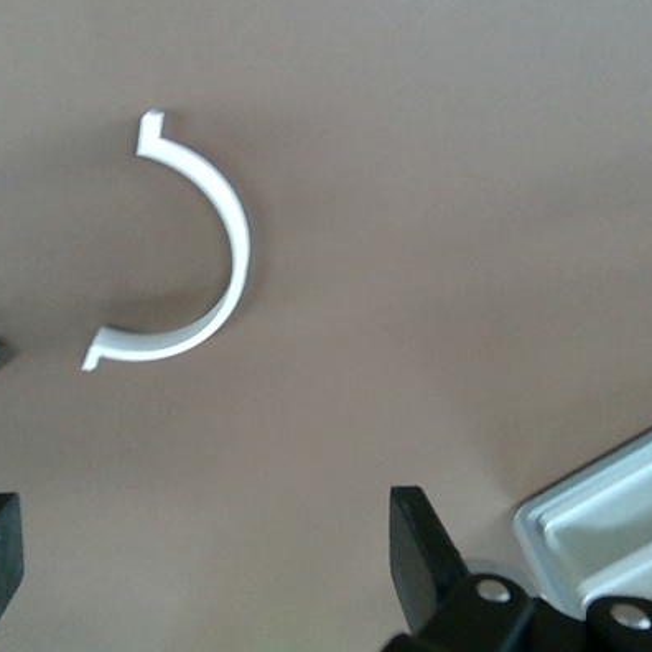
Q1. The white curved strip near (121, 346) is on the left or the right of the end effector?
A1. Left

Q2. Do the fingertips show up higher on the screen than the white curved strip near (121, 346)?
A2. No

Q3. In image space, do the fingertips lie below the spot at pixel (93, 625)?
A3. No

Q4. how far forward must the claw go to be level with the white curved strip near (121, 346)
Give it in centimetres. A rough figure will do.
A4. 30 cm

